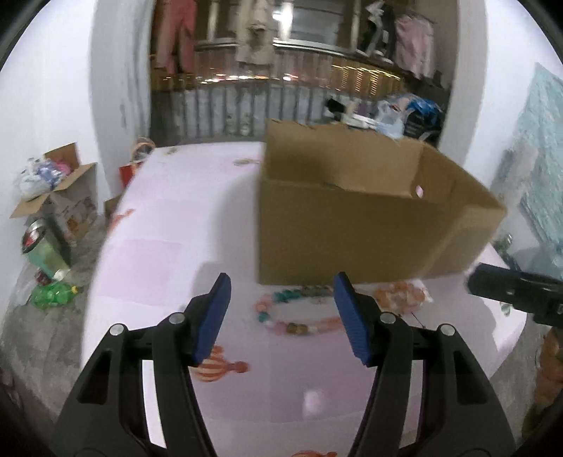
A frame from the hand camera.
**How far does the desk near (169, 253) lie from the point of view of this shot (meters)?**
0.236

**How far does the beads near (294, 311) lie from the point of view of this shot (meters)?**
0.191

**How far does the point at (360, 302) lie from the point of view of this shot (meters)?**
0.087

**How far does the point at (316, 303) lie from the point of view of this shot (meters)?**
0.198

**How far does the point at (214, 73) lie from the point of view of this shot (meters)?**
1.729

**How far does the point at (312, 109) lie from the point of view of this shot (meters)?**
2.121

